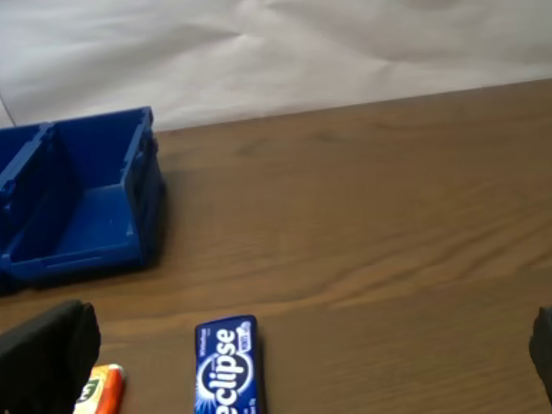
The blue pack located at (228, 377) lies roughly 19.2cm from the fingertips.
